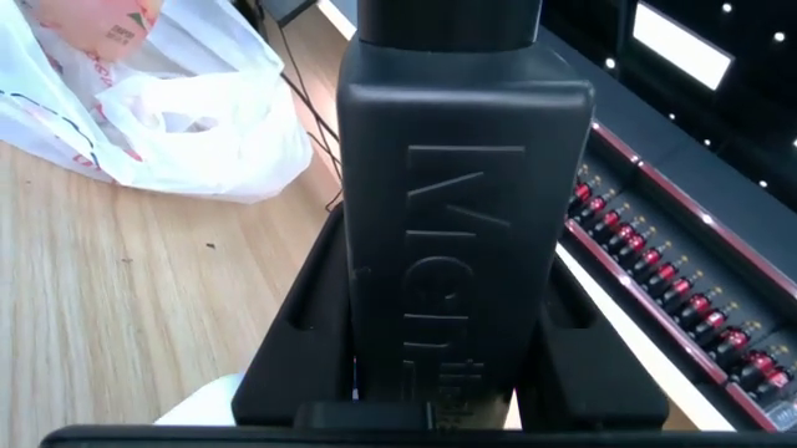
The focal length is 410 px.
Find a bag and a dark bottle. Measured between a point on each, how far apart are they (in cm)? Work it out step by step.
Bag: pixel (172, 120), depth ≈ 29.2 cm
Dark bottle: pixel (695, 309), depth ≈ 157.0 cm
Offset in the image plane ≈ 138.2 cm
Depth offset = 157.0 - 29.2 = 127.8 cm
Total distance = √(offset in the image plane² + depth offset²) = √(138.2² + 127.8²) = 188.2 cm
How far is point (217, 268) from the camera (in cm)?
26.0
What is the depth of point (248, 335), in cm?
23.9
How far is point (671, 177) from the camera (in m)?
1.83
